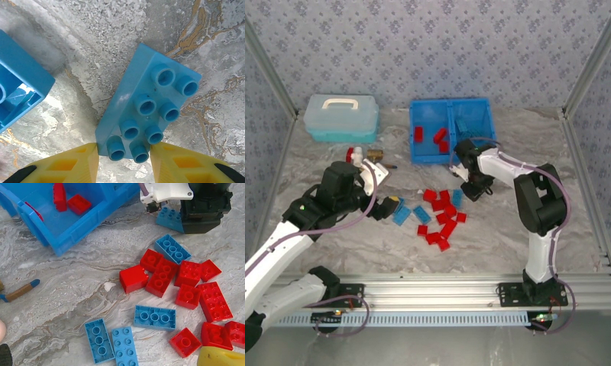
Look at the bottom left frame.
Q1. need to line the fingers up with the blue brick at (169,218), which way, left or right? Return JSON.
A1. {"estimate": "right"}

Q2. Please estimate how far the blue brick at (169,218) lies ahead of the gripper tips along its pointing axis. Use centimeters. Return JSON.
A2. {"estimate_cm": 33.2}

